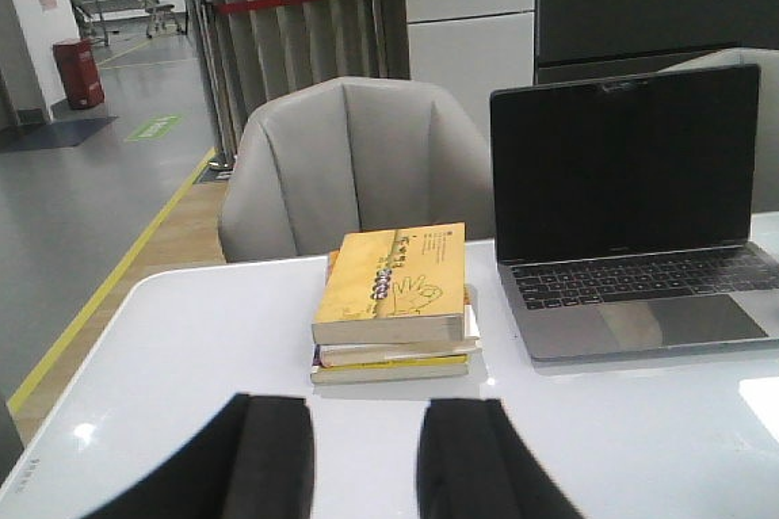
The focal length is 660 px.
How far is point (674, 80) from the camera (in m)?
0.747
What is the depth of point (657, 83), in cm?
74.8
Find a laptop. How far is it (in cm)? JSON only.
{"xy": [623, 176], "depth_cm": 78.1}
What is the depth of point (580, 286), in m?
0.749
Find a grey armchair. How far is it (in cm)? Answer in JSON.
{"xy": [343, 156], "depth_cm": 115.1}
